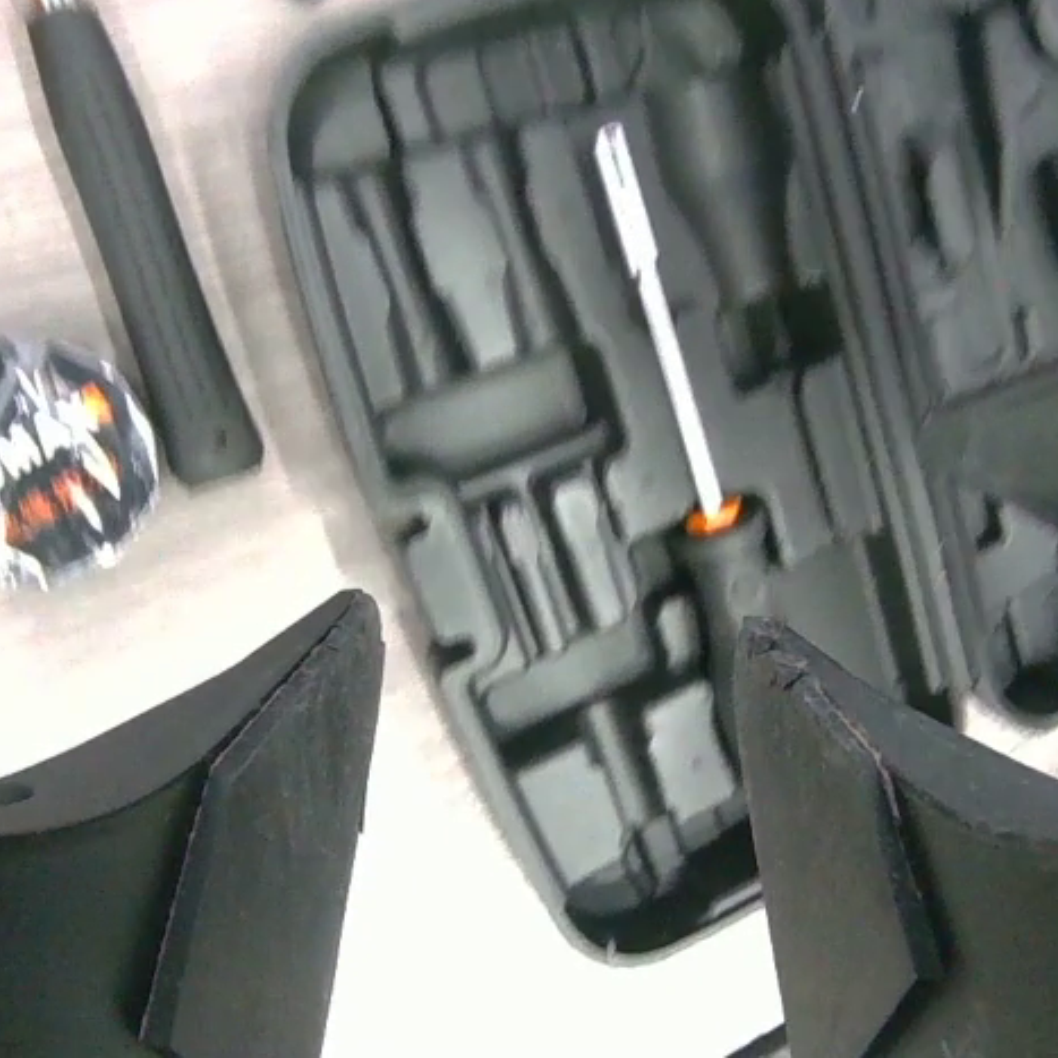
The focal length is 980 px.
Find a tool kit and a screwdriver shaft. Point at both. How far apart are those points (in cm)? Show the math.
Tool kit: pixel (911, 157), depth ~ 28.7 cm
Screwdriver shaft: pixel (612, 141), depth ~ 25.2 cm
Offset in the image plane ~ 9.0 cm
Depth offset = 28.7 - 25.2 = 3.5 cm
Distance = sqrt(offset in the image plane**2 + depth offset**2) = sqrt(9.0**2 + 3.5**2) = 9.7 cm
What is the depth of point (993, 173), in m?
0.30
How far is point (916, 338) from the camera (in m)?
0.29
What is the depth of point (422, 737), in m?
0.27
